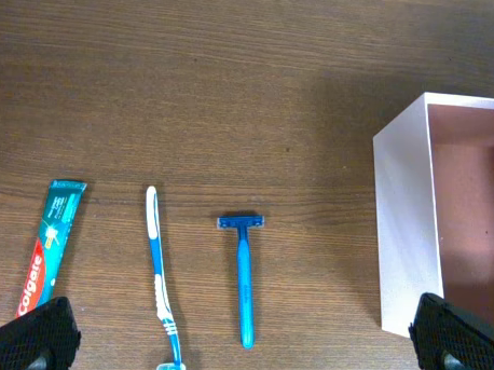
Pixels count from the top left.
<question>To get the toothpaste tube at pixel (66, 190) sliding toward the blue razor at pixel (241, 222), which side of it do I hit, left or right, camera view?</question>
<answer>Left.</answer>
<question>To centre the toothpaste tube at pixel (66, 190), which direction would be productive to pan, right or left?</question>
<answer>Left.</answer>
